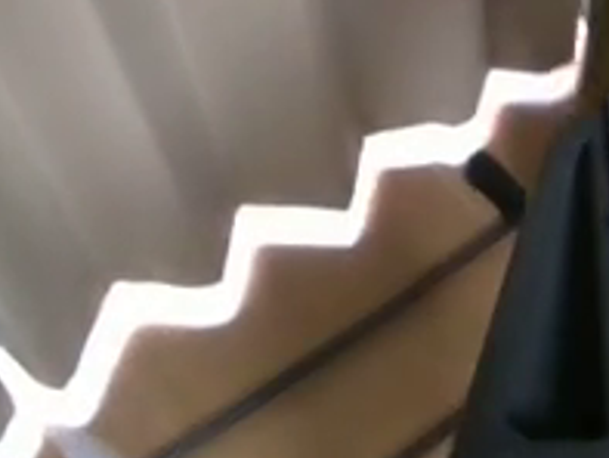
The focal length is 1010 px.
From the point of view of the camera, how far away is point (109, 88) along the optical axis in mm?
946

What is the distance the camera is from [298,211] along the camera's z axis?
1.201 meters

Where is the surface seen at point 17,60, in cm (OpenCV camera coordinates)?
(-22.0, -13.6, 87.5)

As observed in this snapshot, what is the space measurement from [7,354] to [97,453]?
166mm

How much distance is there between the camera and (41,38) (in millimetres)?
874

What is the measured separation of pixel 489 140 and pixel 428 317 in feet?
0.802

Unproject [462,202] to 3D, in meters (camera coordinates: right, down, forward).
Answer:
(0.204, -0.035, 1.313)

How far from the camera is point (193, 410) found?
1208 mm

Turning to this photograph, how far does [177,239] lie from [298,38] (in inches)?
10.36

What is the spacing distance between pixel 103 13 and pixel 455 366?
0.559m

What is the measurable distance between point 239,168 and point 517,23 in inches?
14.08

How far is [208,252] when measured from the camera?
1173mm

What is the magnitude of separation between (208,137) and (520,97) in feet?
1.411

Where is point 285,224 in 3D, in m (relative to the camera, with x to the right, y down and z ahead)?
(-0.017, -0.007, 1.203)

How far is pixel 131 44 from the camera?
0.923 metres

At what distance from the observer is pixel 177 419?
120.3 cm

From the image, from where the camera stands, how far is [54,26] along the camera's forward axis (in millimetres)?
873

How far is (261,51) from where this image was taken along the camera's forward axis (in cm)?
99.6

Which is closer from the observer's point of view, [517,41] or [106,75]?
[106,75]
